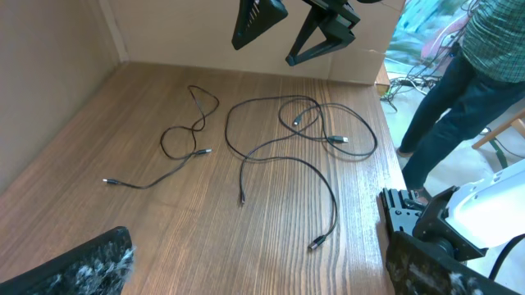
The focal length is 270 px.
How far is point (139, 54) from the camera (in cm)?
82.9
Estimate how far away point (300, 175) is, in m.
0.563
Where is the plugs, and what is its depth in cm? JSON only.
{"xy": [316, 242], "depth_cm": 45.6}
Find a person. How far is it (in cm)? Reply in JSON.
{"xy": [467, 74], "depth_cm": 111.9}
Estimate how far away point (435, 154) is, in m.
1.276
